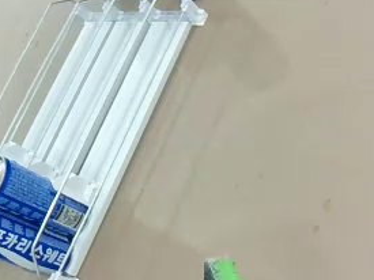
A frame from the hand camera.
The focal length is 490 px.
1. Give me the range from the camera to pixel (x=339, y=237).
40.9 cm
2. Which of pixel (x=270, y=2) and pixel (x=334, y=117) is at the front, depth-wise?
pixel (x=334, y=117)
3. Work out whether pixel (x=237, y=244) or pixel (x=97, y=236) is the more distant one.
pixel (x=97, y=236)
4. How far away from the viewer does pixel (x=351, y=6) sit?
50.2 cm
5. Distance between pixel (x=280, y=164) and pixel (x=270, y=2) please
21.0 cm
